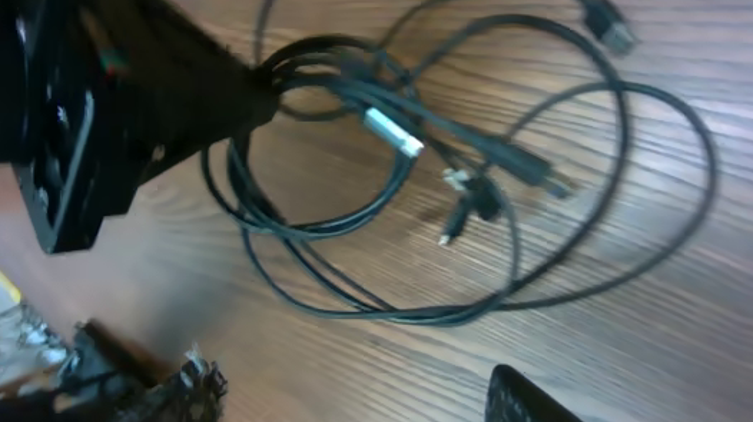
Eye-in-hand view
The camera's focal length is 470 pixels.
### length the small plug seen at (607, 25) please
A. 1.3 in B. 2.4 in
A

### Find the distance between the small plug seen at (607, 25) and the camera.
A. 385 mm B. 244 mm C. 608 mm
B

